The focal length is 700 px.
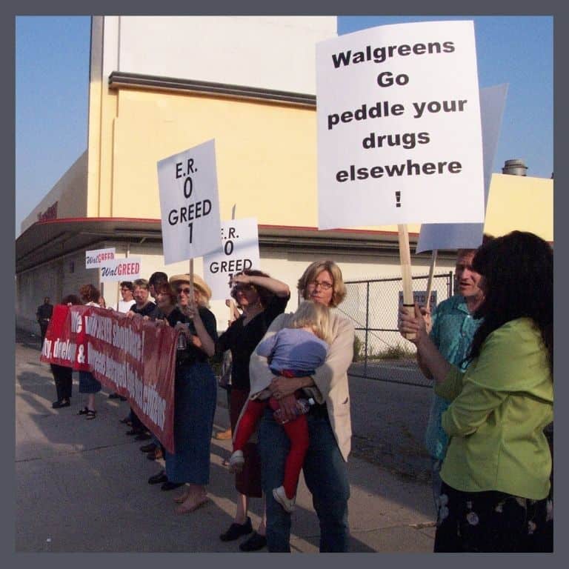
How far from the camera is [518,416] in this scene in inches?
105

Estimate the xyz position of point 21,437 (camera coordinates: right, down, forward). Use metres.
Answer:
(-3.31, 1.92, 8.77)

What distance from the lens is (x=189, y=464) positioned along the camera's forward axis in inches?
223

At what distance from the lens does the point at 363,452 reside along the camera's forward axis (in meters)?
7.61

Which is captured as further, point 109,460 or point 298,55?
point 298,55

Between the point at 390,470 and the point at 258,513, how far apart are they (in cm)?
179

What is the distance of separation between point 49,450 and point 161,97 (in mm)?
13934

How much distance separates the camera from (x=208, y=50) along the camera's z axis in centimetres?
2066

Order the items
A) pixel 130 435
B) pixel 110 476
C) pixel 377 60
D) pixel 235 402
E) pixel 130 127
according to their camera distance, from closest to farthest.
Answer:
pixel 377 60 → pixel 235 402 → pixel 110 476 → pixel 130 435 → pixel 130 127

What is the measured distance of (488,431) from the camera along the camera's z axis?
2695 millimetres

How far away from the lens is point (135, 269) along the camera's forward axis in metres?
12.1

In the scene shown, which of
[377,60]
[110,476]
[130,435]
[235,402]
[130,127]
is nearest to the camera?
[377,60]

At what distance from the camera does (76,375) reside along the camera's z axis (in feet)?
52.2

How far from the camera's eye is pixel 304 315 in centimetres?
401

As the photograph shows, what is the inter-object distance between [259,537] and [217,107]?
17.3 metres

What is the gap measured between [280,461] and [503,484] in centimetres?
151

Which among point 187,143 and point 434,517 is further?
point 187,143

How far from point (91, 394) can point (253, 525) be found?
5591 millimetres

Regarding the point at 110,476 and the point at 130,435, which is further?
the point at 130,435

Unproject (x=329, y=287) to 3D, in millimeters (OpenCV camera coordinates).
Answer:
(274, 16, 4262)

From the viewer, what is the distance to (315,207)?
21.6 m

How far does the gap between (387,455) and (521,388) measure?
505 cm

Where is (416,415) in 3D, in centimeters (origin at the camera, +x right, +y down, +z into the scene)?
(186, 184, 984)
